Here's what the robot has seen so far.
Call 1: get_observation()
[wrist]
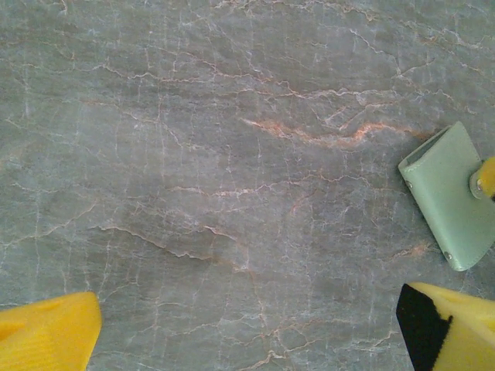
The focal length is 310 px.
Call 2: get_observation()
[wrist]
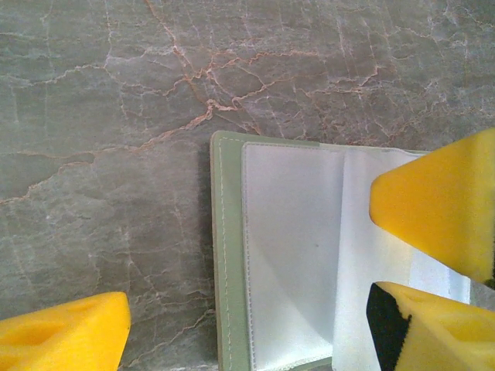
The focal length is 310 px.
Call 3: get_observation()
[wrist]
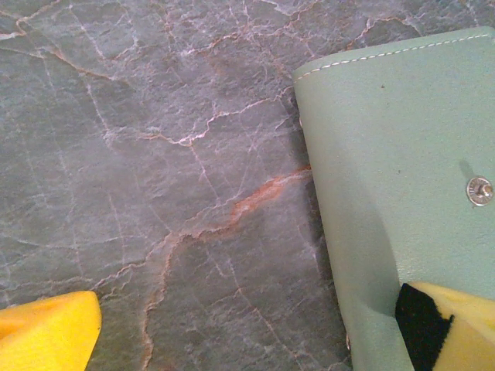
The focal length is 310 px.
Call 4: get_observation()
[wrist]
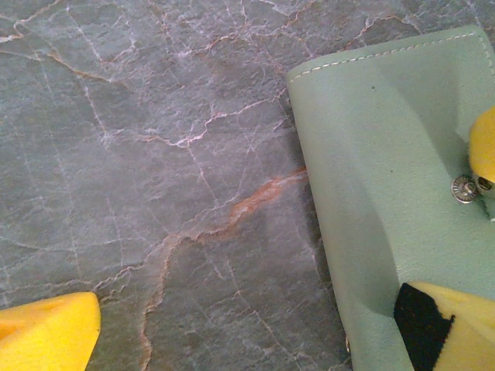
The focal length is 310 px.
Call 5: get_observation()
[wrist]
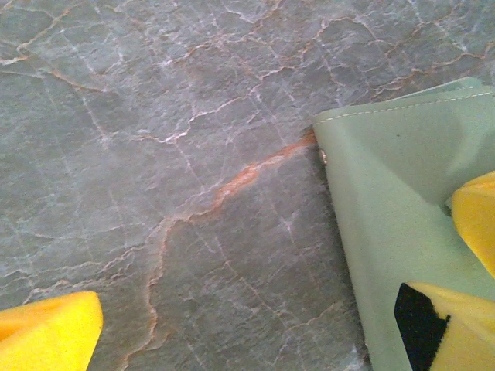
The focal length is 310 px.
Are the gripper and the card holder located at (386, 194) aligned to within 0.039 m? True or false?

false

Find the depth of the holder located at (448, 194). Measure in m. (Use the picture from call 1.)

0.247 m

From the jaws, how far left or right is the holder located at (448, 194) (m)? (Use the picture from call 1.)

right by 0.164 m

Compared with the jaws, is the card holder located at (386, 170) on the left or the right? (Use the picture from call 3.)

right

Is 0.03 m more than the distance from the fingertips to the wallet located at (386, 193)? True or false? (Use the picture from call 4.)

false

